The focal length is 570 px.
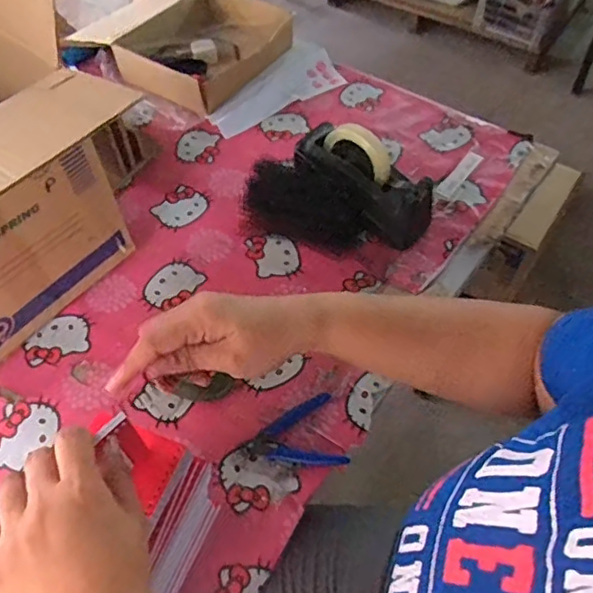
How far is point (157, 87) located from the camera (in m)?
0.973

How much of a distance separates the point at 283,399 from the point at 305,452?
2.74 inches

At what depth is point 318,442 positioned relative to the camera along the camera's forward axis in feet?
2.091

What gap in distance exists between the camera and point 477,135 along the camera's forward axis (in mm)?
923

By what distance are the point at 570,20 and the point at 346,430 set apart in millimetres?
2206

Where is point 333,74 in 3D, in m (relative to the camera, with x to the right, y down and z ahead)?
(0.067, -0.406, 1.020)

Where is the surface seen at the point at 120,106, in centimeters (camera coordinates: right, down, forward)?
(-14.9, -16.0, 47.1)

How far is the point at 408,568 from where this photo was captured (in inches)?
12.79

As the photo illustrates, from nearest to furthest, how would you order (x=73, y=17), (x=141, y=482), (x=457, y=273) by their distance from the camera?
(x=141, y=482) < (x=457, y=273) < (x=73, y=17)

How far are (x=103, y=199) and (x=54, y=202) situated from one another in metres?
0.071

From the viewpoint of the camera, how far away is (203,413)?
661 mm

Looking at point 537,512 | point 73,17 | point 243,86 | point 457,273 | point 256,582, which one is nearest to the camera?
point 537,512

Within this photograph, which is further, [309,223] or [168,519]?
[309,223]

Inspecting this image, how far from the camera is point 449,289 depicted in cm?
75.4

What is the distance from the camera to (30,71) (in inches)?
23.89

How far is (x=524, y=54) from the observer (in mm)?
2122

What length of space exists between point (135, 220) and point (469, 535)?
66.2 centimetres

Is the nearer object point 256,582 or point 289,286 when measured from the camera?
point 256,582

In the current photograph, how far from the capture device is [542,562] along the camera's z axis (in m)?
0.265

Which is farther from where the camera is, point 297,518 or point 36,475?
point 297,518

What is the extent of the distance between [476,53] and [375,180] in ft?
6.050

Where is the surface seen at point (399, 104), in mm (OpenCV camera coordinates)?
(181, -337, 985)

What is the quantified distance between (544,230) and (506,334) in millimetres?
1069
